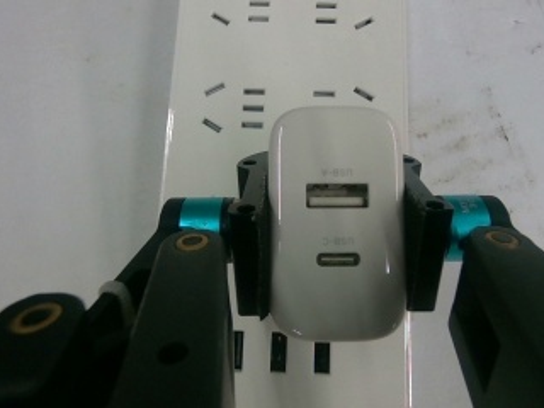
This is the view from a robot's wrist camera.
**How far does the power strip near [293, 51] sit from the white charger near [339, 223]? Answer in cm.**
7.7 cm.

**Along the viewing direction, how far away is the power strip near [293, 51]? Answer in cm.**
13.6 cm.

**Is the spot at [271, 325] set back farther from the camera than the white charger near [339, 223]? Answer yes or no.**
Yes.

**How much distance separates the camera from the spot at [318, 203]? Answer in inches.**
3.5 in.

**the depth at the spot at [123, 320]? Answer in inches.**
2.8 in.

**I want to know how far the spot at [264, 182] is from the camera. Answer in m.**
0.095 m.

